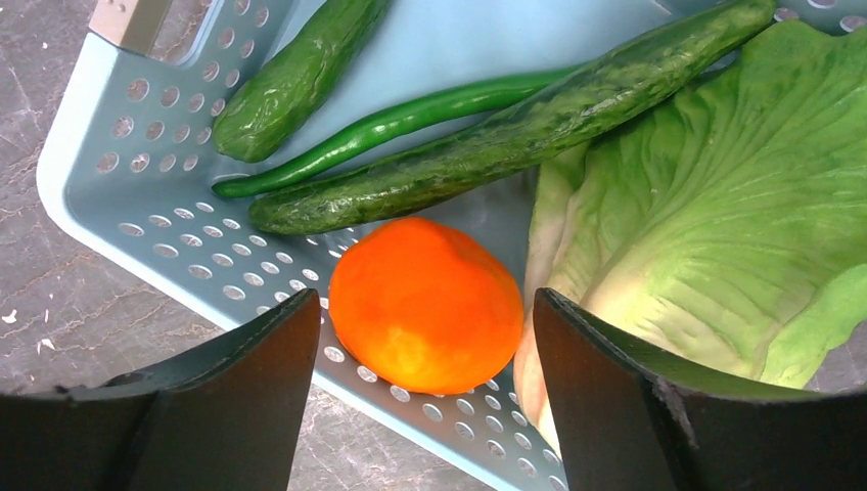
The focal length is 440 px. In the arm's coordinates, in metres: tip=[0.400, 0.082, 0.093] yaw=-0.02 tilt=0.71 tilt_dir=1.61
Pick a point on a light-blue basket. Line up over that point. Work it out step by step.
Light-blue basket: at (131, 168)
Spot straight below the gripper: (428, 288)
Offset right in the image ≈ -0.115 m
Offset up in the image ≈ 0.044 m
Image right, in the arm's axes = (cos(yaw), sin(yaw)) = (cos(-0.02), sin(-0.02)) = (1.000, -0.020)
Image up, in the arm's axes = (-sin(yaw), cos(yaw)) = (0.020, 1.000)
Move = offset right * image right + offset up * image up = -0.115 * (1.000, -0.020) + 0.044 * (0.020, 1.000) = (-0.114, 0.046) m
New position = tip + move = (0.400, 0.082) + (-0.114, 0.046) = (0.286, 0.128) m
Length of the move = sqrt((-0.114)^2 + 0.046^2) = 0.123 m
Already lined up (within 0.02 m)? 0.123 >= 0.02, so no
